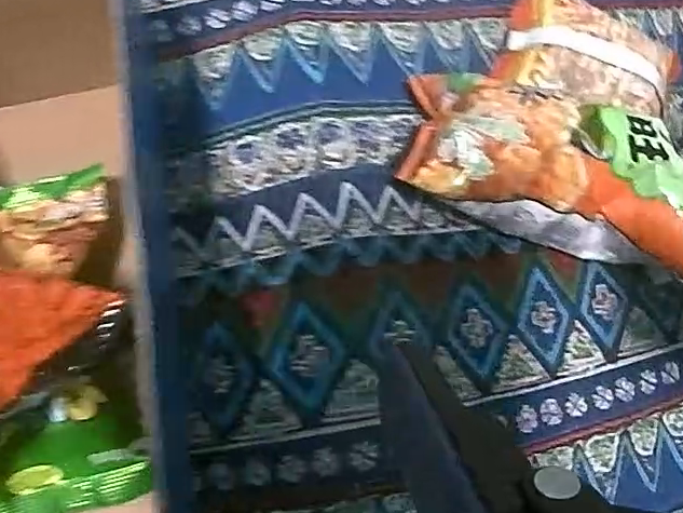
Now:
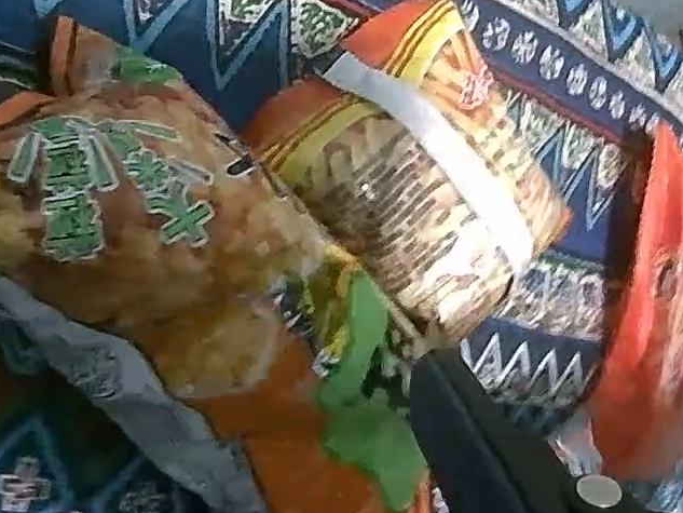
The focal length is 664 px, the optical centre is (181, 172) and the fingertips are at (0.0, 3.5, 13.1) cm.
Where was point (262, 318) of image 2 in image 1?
[570, 153]
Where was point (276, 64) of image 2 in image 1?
[482, 59]
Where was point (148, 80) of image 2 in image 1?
[467, 86]
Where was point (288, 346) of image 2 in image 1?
[587, 159]
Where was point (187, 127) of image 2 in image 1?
[494, 97]
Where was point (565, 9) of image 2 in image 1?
out of view
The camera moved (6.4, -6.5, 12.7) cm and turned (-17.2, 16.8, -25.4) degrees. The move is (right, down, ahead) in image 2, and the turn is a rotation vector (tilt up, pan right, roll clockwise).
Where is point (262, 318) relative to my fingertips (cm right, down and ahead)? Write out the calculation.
Match in image 1: (570, 153)
Lens distortion: too large to triangulate
Estimated depth ≈ 13.0 cm
Right of the camera = (x - centre x) · depth / focal length = (262 - 181) · 13.0 / 664 = 1.6 cm
Down from the camera = (y - centre y) · depth / focal length = (318 - 172) · 13.0 / 664 = 2.9 cm
From the fingertips = (right, down, depth) - fingertips = (1.6, 2.9, 13.0) - (0.0, 3.5, 13.1) = (1.6, -0.6, -0.1) cm
Between the fingers? yes
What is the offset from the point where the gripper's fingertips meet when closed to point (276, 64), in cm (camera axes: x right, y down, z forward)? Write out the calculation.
Match in image 1: (482, 59)
Lens distortion: too large to triangulate
Estimated depth ≈ 18.7 cm
Right of the camera = (x - centre x) · depth / focal length = (276 - 181) · 18.7 / 664 = 2.7 cm
Down from the camera = (y - centre y) · depth / focal length = (64 - 172) · 18.7 / 664 = -3.0 cm
From the fingertips = (right, down, depth) - fingertips = (2.7, -3.0, 18.7) - (0.0, 3.5, 13.1) = (2.7, -6.5, 5.6) cm
Between the fingers? no
